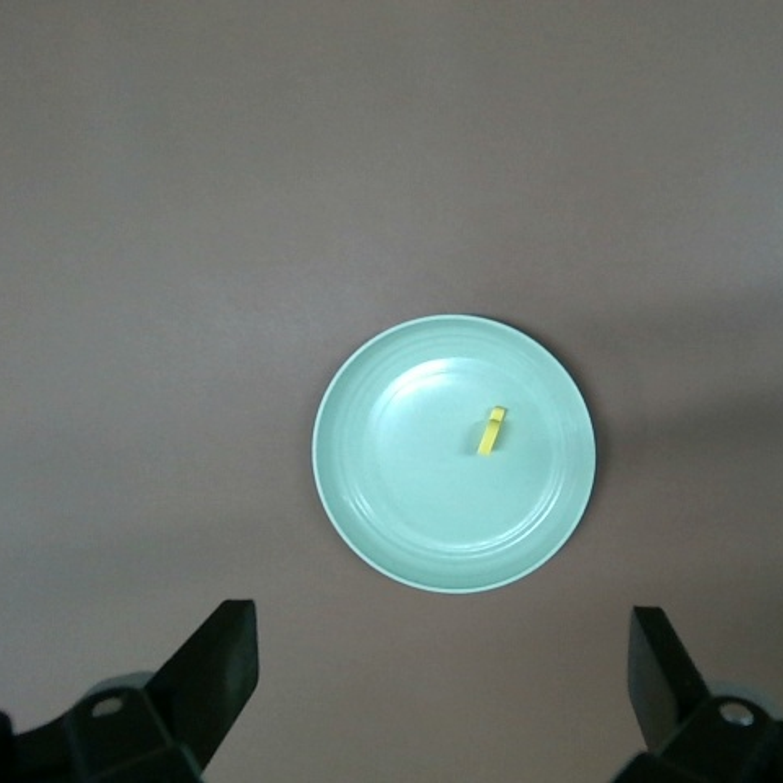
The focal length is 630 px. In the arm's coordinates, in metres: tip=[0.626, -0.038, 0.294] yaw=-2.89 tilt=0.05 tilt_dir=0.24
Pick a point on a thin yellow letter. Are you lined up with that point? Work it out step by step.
Thin yellow letter: pixel (493, 429)
Where the gripper would land: (492, 450)
Offset right in the image ≈ 0.002 m
Offset up in the image ≈ 0.015 m
Image right, in the arm's axes = (cos(yaw), sin(yaw)) = (cos(-2.89), sin(-2.89)) = (-0.969, -0.249)
Image up, in the arm's axes = (-sin(yaw), cos(yaw)) = (0.249, -0.969)
Move = offset right * image right + offset up * image up = 0.002 * (-0.969, -0.249) + 0.015 * (0.249, -0.969) = (0.002, -0.015) m
Target = tip + move = (0.626, -0.038) + (0.002, -0.015) = (0.628, -0.053) m
Length of the move = sqrt(0.002^2 + (-0.015)^2) = 0.015 m
Lined up (within 0.02 m)? 0.015 < 0.02, so yes
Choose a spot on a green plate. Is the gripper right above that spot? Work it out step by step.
Green plate: pixel (400, 490)
Where the gripper would land: (492, 450)
Offset right in the image ≈ -0.069 m
Offset up in the image ≈ -0.031 m
Image right, in the arm's axes = (cos(yaw), sin(yaw)) = (cos(-2.89), sin(-2.89)) = (-0.969, -0.249)
Image up, in the arm's axes = (-sin(yaw), cos(yaw)) = (0.249, -0.969)
Move = offset right * image right + offset up * image up = -0.069 * (-0.969, -0.249) + (-0.031) * (0.249, -0.969) = (0.059, 0.047) m
Target = tip + move = (0.626, -0.038) + (0.059, 0.047) = (0.685, 0.009) m
Length of the move = sqrt(0.059^2 + 0.047^2) = 0.075 m
Lined up (within 0.02 m)? 0.075 >= 0.02, so no
